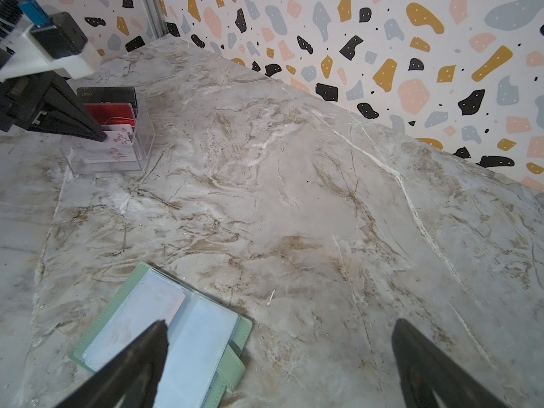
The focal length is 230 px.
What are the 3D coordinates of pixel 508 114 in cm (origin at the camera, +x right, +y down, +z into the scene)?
(38.7, -13.7, 35.6)

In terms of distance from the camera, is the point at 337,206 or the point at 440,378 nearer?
the point at 440,378

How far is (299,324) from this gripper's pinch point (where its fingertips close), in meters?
0.188

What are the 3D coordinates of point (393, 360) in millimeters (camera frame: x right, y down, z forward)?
(132, 159, 245)

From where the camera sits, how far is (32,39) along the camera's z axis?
0.751 ft

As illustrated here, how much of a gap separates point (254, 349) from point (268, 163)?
258mm

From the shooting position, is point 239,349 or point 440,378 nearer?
point 440,378

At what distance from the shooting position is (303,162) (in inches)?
15.71

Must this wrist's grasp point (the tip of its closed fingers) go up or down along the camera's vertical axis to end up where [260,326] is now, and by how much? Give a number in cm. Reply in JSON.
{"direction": "down", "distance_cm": 8.1}

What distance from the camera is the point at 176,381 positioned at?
0.226m

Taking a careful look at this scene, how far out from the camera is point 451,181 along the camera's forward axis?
1.254 ft

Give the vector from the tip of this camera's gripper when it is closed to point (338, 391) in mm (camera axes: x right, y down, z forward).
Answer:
(65, 127, 135)

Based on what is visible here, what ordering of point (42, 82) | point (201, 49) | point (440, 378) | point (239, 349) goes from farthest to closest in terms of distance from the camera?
1. point (201, 49)
2. point (42, 82)
3. point (239, 349)
4. point (440, 378)

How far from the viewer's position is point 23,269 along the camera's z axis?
0.293 metres

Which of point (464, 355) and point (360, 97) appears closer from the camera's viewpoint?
point (464, 355)

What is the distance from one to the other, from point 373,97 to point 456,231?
11.22 inches

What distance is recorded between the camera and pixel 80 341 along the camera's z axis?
0.248 metres

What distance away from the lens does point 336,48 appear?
1.465ft

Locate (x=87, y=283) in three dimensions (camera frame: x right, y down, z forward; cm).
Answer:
(-22.0, 8.9, 28.4)

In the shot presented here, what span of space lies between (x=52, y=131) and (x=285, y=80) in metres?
0.448

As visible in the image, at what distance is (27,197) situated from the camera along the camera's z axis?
1.146 feet

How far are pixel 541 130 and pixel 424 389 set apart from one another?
0.491 metres

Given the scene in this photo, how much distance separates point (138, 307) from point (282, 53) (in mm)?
529

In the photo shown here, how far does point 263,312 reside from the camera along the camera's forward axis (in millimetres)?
269

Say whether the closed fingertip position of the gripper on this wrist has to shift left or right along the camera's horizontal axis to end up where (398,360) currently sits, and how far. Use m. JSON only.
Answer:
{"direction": "right", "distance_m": 0.047}

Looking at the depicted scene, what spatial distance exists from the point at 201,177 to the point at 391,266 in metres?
0.307

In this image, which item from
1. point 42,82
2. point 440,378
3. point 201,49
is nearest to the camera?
point 440,378
